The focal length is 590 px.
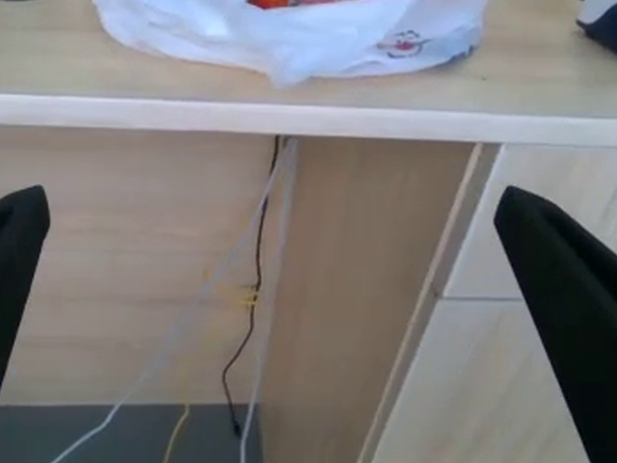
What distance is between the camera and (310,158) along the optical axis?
802 millimetres

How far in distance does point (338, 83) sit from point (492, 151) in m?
0.109

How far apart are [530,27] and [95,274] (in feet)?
2.538

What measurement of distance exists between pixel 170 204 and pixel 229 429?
1.745 feet

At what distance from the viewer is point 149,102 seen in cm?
33.3

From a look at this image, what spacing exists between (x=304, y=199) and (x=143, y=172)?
0.815 ft

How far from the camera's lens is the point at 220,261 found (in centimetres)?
98.9

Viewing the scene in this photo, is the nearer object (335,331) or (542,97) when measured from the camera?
(542,97)

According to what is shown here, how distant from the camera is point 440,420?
0.565m

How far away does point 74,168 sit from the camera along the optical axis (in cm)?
84.3

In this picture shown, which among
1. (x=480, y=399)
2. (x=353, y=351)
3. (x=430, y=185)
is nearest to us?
(x=430, y=185)

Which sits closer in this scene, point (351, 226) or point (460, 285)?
point (460, 285)

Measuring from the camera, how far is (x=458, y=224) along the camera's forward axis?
0.429 m

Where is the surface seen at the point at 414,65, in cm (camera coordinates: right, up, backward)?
(6.9, 11.0, -39.4)

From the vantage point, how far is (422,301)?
19.12 inches

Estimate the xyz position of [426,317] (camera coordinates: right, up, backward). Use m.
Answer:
(0.093, -0.069, -0.484)

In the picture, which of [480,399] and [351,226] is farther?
[351,226]

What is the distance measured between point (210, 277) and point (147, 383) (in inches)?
12.81

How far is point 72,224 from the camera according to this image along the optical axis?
2.977ft

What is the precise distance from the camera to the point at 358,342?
61.7 cm

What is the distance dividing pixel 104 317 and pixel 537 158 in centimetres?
87.1

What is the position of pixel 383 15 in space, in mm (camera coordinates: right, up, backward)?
(41, 119, -327)

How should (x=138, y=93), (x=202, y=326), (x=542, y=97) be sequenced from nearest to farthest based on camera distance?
(x=138, y=93) < (x=542, y=97) < (x=202, y=326)
